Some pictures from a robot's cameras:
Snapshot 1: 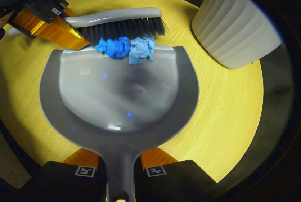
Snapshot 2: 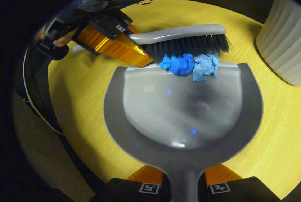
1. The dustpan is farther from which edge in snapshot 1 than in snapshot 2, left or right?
right
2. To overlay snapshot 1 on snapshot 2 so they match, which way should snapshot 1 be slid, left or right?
right
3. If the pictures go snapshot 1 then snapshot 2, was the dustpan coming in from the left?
yes
